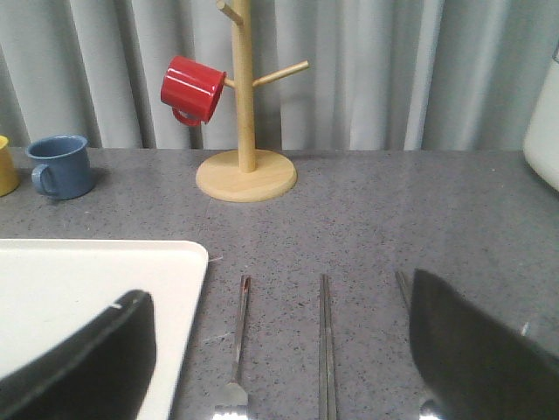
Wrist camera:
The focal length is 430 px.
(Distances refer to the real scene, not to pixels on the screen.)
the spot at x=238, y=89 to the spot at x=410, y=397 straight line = 16 inches
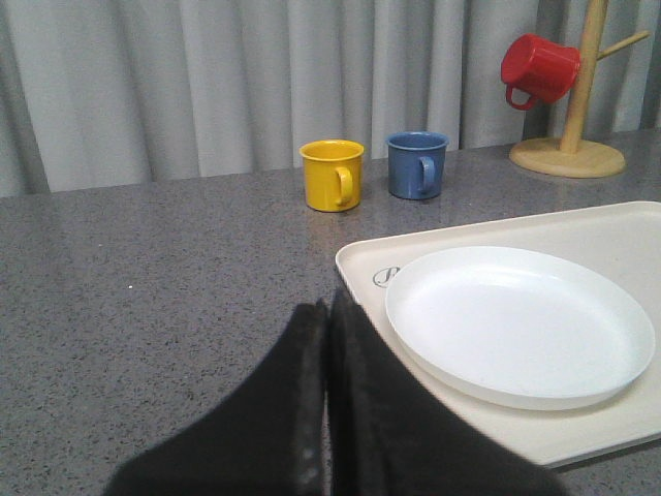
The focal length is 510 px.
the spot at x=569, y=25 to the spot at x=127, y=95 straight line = 26 inches
